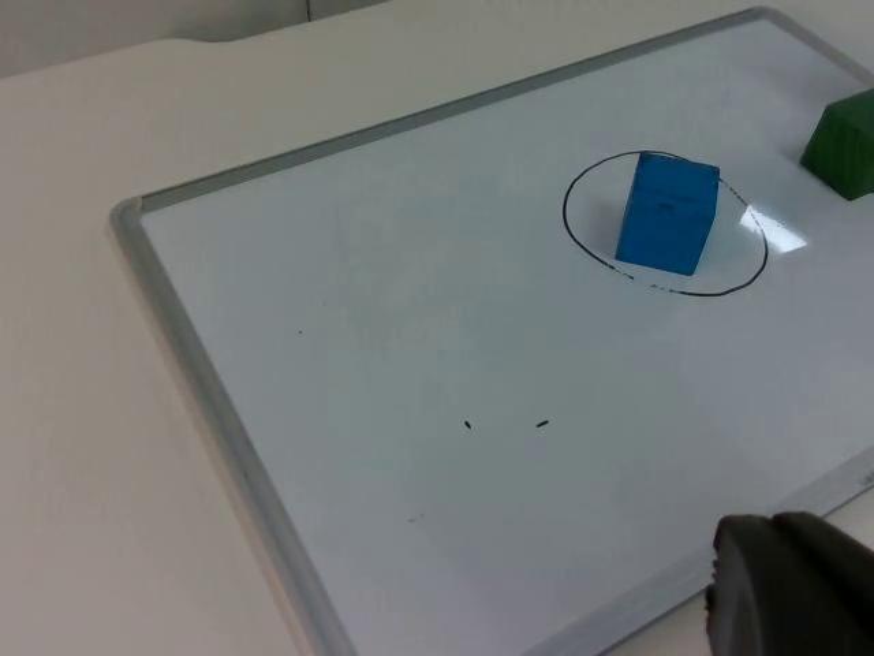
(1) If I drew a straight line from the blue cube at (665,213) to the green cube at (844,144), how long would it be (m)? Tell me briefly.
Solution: ~0.166m
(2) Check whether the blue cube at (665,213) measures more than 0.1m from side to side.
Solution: no
